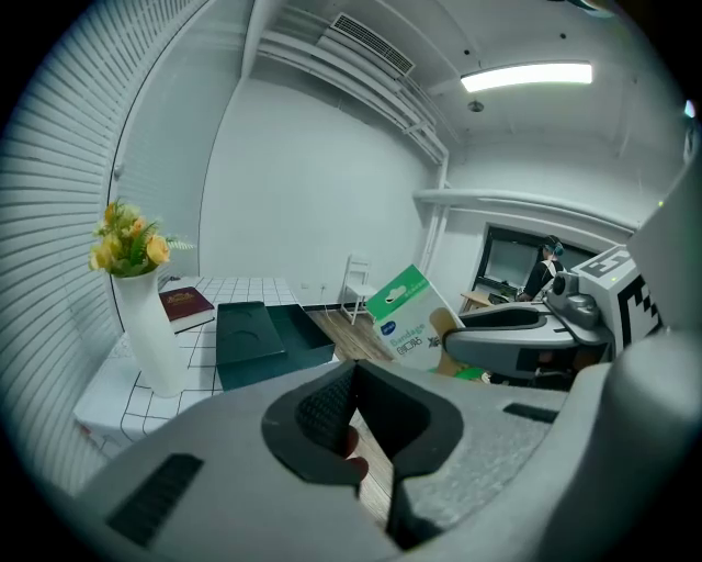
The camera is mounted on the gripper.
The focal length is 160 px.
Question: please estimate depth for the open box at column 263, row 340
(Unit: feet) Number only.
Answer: 1

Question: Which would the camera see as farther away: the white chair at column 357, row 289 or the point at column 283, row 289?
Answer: white chair at column 357, row 289

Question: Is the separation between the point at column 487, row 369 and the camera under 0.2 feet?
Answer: No

